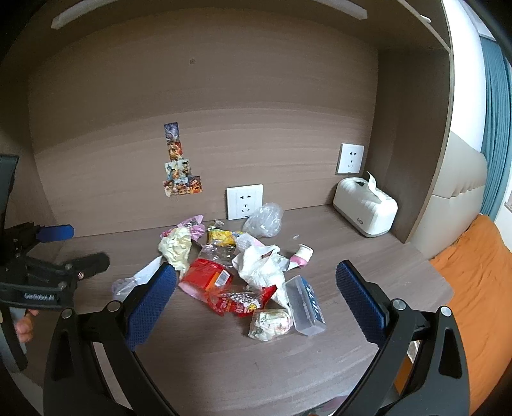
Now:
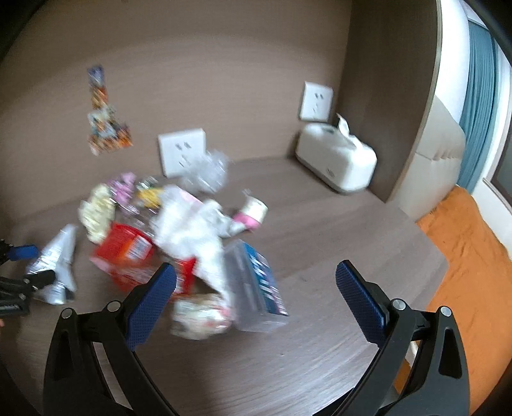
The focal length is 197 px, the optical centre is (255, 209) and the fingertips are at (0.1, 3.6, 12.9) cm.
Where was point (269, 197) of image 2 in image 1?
[313, 242]
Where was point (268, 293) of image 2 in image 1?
[316, 308]
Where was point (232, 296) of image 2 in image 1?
[292, 311]
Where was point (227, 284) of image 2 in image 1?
[289, 303]
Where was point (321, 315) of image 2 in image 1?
[347, 326]
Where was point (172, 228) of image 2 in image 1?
[251, 265]
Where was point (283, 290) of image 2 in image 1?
[322, 308]
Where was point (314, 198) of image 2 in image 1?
[346, 242]
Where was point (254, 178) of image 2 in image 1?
[301, 225]
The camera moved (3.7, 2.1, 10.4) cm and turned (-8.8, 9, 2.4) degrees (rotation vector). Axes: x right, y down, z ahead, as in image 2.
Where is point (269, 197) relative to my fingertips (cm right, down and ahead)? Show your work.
Match in image 1: (313, 242)
Lens distortion: too large to triangulate
Estimated depth ≈ 33.9 cm
Right of the camera = (x - centre x) × depth / focal length = (269 - 255) × 33.9 / 197 = 2.4 cm
Down from the camera = (y - centre y) × depth / focal length = (197 - 209) × 33.9 / 197 = -2.1 cm
Offset = (right, down, depth) - fingertips = (2.4, -2.1, 33.9) - (0.1, 3.6, 12.9) = (2.3, -5.7, 21.0) cm
Would the fingertips close on that exact spot? no
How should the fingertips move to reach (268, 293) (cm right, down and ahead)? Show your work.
Match in image 1: (316, 308)
Lens distortion: too large to triangulate
Estimated depth ≈ 16.9 cm
Right of the camera ≈ 1.2 cm
Down from the camera ≈ 7.7 cm
Offset = (right, down, depth) - fingertips = (1.2, 7.7, 16.9) - (0.1, 3.6, 12.9) = (1.1, 4.1, 4.0) cm
Would the fingertips close on that exact spot? no
